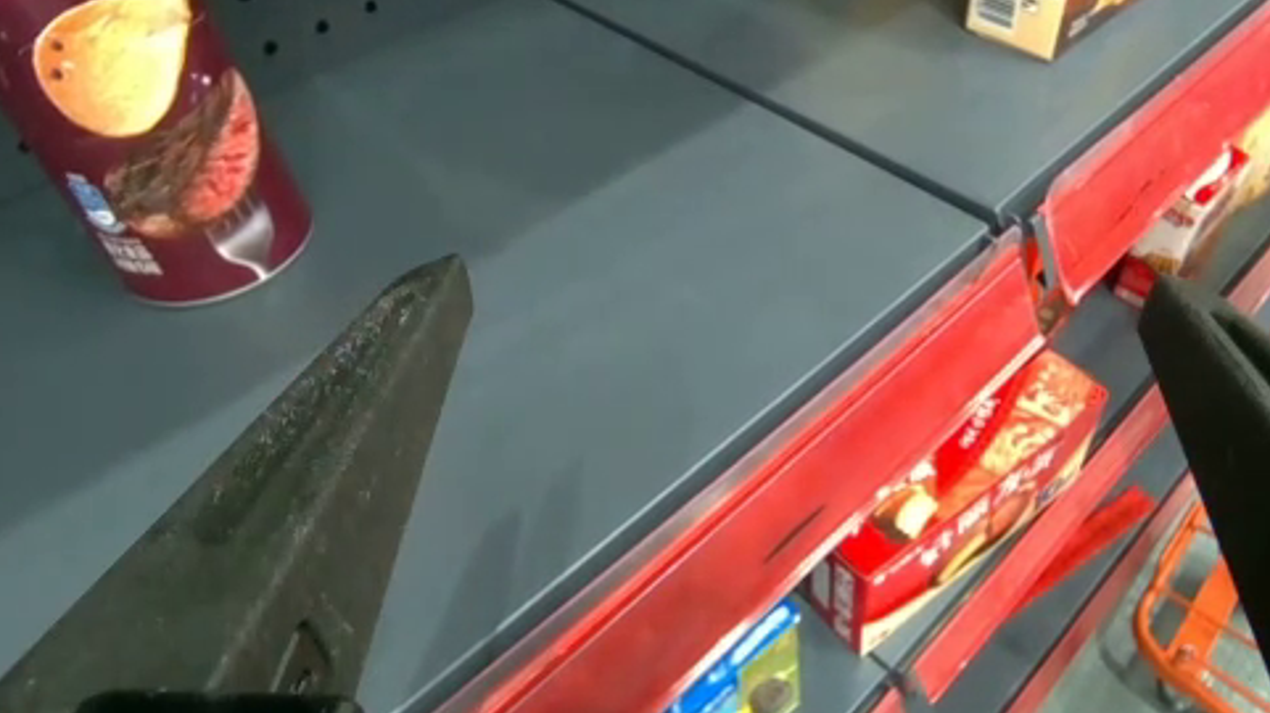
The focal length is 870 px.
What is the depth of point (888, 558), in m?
0.527
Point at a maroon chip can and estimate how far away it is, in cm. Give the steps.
Location: (130, 96)
Endpoints: (1, 107), (201, 7)
Size in pixels = √((201 - 1)² + (107 - 7)²) = 224 px
Physical size ≈ 5.8 cm
Depth = focal length · physical size / size in pixels = 870 · 5.8 / 224 = 22.5 cm
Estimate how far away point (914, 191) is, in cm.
30.1
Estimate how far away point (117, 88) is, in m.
0.234
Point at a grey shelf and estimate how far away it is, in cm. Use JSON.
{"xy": [682, 254], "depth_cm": 28.3}
